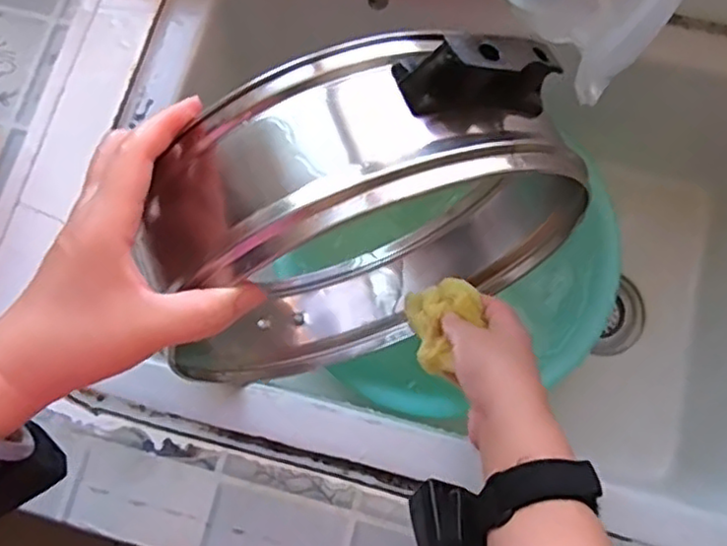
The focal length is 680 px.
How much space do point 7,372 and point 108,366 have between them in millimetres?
41

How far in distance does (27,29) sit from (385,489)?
469mm

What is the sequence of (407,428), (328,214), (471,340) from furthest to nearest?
1. (407,428)
2. (471,340)
3. (328,214)

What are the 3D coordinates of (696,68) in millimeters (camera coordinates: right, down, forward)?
(283, -174, 574)

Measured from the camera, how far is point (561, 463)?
1.192 ft

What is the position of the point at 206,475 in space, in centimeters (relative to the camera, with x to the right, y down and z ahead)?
(-11.1, 14.3, 47.7)

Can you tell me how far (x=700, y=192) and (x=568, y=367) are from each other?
0.748 feet

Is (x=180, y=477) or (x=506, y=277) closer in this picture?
(x=180, y=477)

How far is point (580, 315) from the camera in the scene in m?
0.583

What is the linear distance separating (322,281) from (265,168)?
267mm

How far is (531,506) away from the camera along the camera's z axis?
35.1 cm

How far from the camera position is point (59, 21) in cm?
56.2

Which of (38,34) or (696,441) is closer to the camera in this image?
(38,34)

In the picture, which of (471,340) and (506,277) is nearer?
(471,340)

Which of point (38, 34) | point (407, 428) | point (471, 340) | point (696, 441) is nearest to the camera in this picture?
point (471, 340)

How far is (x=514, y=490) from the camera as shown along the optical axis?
35.7 cm

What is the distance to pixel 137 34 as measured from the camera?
0.558 metres

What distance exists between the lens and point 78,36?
1.836 ft

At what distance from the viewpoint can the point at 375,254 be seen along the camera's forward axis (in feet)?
1.918

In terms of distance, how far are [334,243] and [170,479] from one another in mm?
247

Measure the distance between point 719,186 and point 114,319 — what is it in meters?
0.559

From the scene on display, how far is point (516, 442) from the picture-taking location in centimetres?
37.5

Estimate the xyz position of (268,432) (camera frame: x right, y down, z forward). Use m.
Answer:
(-0.069, 0.115, 0.487)
